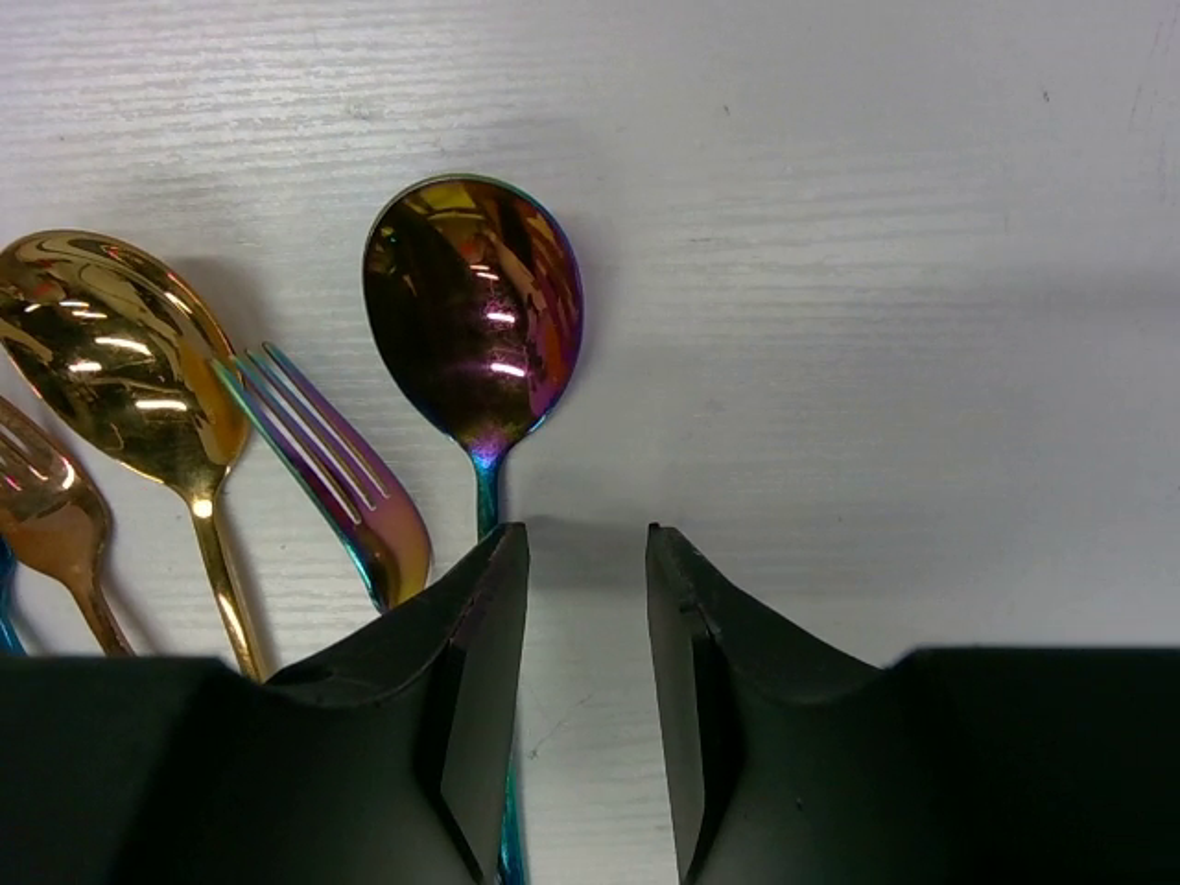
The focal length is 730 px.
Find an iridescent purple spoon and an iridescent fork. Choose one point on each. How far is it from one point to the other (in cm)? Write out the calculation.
Iridescent purple spoon: at (472, 305), depth ≈ 12.5 cm
Iridescent fork: at (342, 471), depth ≈ 14.4 cm
Difference in the image plane ≈ 4.1 cm
Depth difference = 14.4 - 12.5 = 1.9 cm
Total distance = √(difference in the image plane² + depth difference²) = √(4.1² + 1.9²) = 4.5 cm
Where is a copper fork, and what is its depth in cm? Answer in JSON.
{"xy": [47, 515], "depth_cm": 15.0}
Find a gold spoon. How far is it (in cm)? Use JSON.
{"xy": [111, 351], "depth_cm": 12.5}
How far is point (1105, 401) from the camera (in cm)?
14.6
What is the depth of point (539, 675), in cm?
16.2
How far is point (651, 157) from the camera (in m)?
0.135
